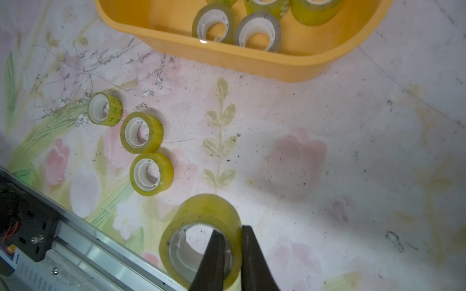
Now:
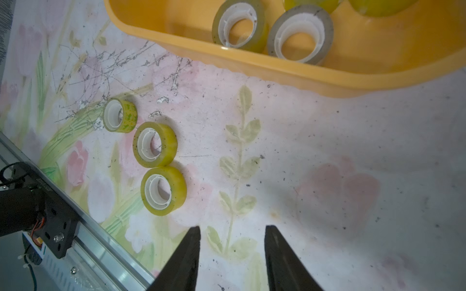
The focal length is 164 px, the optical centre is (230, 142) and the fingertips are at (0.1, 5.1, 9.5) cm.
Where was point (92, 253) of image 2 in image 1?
[76, 250]
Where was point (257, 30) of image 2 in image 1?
[228, 31]
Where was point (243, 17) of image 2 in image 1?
[217, 21]
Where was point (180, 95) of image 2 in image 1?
[165, 88]
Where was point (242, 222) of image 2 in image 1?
[225, 192]
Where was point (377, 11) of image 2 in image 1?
[312, 21]
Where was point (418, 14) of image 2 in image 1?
[340, 20]
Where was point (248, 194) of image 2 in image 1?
[228, 168]
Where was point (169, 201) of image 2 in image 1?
[158, 182]
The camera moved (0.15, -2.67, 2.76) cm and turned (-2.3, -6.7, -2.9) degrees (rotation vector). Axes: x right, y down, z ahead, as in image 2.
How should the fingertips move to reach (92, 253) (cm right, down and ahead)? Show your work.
In image 1: (76, 250)
Lens distortion: small
With the camera's turn undone = (76, 250) rotated by (2.3, 6.7, 2.9) degrees = (107, 225)
Parallax in y = 225 - 253 = -28 px
Pixels from centre = 225 - 142 = 83 px
Depth = (focal length × move down - pixels from centre × move ahead) / parallax = (164 × (-2.67) - 83 × 2.76) / (-28) = (-437.88 - 229.08) / (-28) = -666.96 / (-28) = 23.8 cm
Right of the camera ≈ -20.1 cm
Down from the camera ≈ 15.0 cm
From the fingertips = (right, down, depth) - fingertips = (-20.1, 15.0, 23.8) - (0.1, 5.1, 9.5) = (-20.2, 9.9, 14.3) cm
If I closed now, would that point be between the fingertips? no
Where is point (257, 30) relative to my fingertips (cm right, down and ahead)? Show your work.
In image 1: (228, 31)
Lens distortion: small
With the camera's turn undone = (228, 31) rotated by (2.3, 6.7, 2.9) degrees = (253, 21)
Parallax in y = 21 - 30 = -9 px, too small to triangulate
Depth ≈ 13.7 cm
Right of the camera ≈ 2.3 cm
Down from the camera ≈ -8.8 cm
From the fingertips = (right, down, depth) - fingertips = (2.3, -8.8, 13.7) - (0.1, 5.1, 9.5) = (2.2, -13.9, 4.2) cm
If I closed now, would that point be between the fingertips? no
